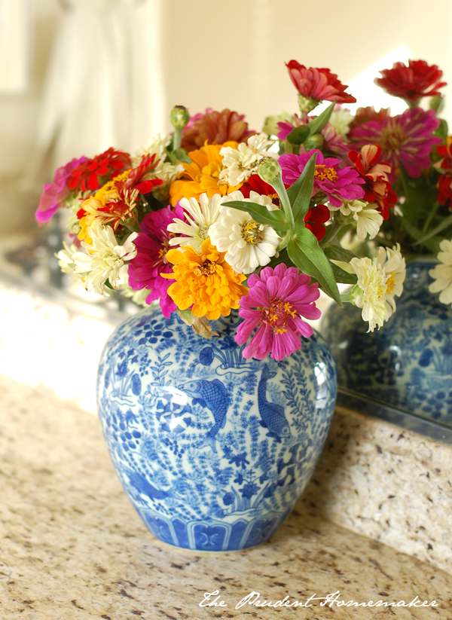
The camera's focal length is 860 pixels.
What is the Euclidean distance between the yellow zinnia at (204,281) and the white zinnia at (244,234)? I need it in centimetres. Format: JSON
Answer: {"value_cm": 4.5}
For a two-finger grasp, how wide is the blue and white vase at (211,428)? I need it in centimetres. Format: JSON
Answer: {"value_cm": 20.5}
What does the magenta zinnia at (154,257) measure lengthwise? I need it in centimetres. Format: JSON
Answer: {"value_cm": 8.5}
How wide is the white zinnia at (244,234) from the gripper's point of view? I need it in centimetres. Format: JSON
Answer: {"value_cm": 5.9}
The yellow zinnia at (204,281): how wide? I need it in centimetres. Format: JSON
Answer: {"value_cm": 6.6}
